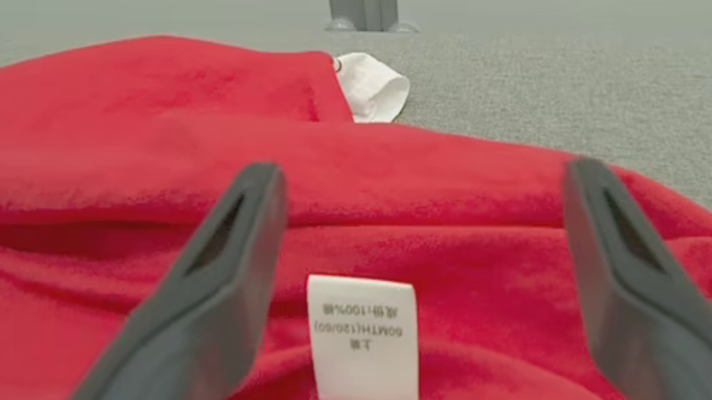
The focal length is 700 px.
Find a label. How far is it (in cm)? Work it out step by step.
Pixel: (362, 309)
Opposite edges: (312, 348), (417, 346)
Span in pixels = sqrt((417 - 312)^2 + (348 - 346)^2) = 105 px
Actual span: about 2.5 cm
Distance = focal length * actual span / span in pixels = 700 * 2.5 / 105 = 16.7 cm
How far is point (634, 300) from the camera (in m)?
0.079
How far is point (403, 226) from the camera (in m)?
0.204
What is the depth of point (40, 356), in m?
0.217
